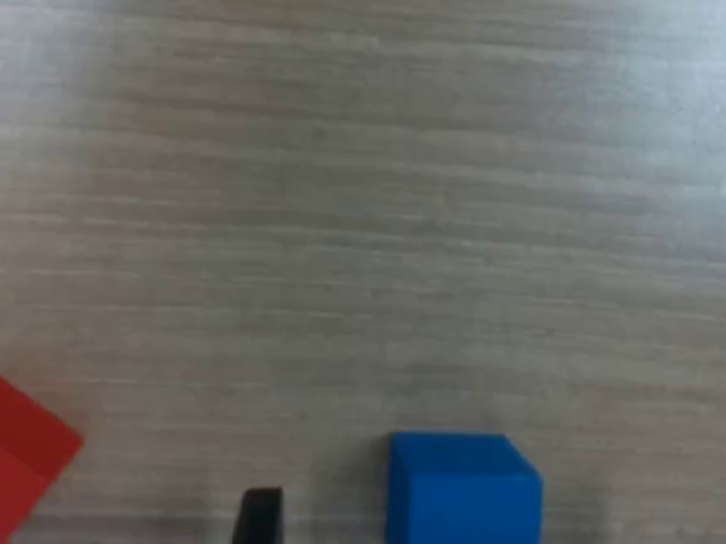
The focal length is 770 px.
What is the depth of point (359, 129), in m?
0.166
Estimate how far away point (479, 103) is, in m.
0.168
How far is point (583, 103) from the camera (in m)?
0.170
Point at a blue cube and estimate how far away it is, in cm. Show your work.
Position in the image: (460, 487)
Opposite edges: (389, 488), (541, 488)
Size in the image = 541 - 389 = 152 px
Real size ~ 3.1 cm
Distance = focal length * real size / size in the image = 770 * 3.1 / 152 = 15.7 cm
